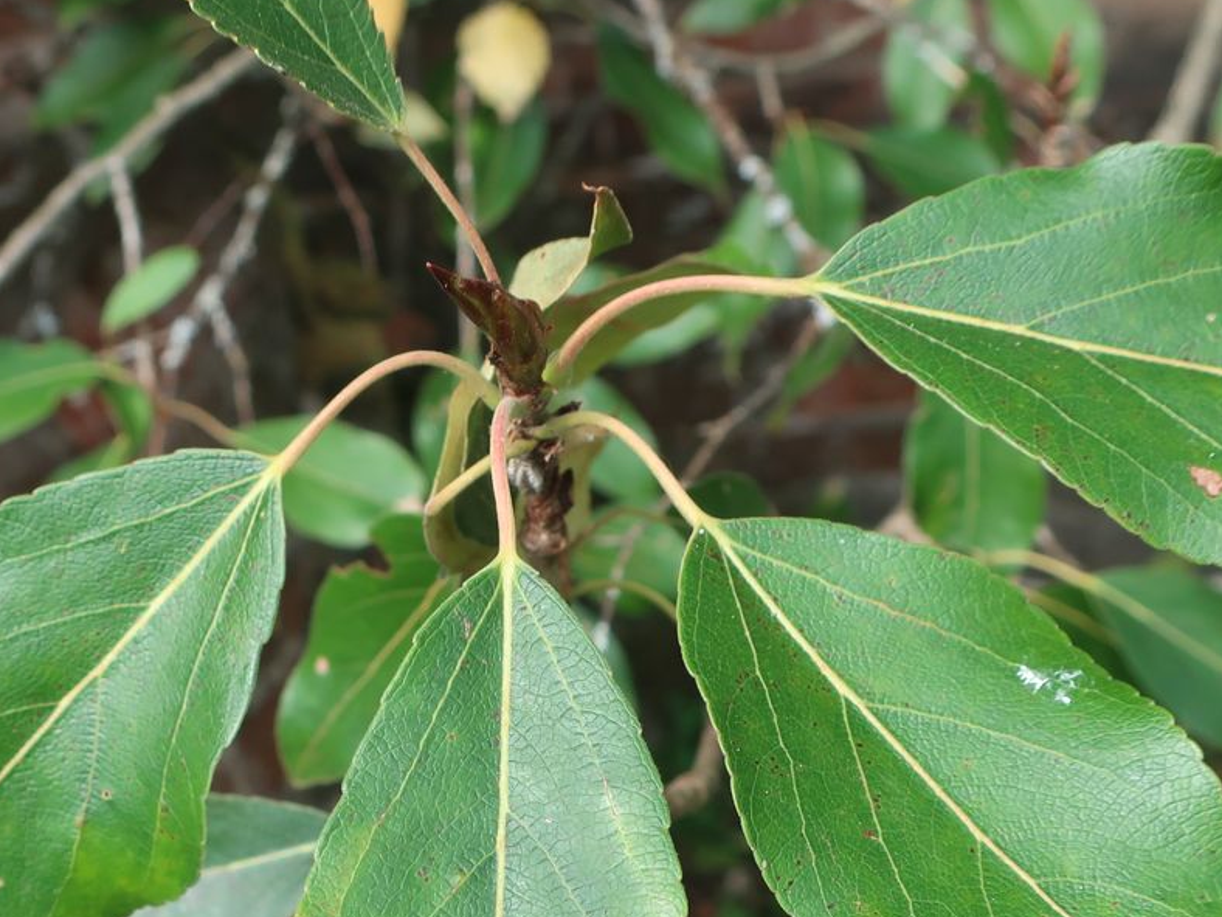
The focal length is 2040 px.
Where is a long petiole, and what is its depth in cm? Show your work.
Position in the image: (662, 294)
Endpoints: (552, 359), (804, 278)
Apparent size = sqrt((804 - 552)^2 + (359 - 278)^2) = 265 px
Real size ≈ 3.1 cm
Distance = focal length * real size / apparent size = 2040 * 3.1 / 265 = 23.9 cm
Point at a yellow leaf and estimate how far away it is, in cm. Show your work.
Position in the image: (504, 56)
Endpoints: (497, 2), (512, 118)
Apparent size = sqrt((512 - 497)^2 + (118 - 2)^2) = 117 px
Real size ≈ 2.6 cm
Distance = focal length * real size / apparent size = 2040 * 2.6 / 117 = 45.3 cm
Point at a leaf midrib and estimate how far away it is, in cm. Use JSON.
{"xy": [987, 838], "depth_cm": 21.6}
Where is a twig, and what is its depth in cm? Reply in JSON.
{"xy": [34, 235], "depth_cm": 38.1}
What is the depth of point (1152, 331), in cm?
22.9
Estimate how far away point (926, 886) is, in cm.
21.6
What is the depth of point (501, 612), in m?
0.228
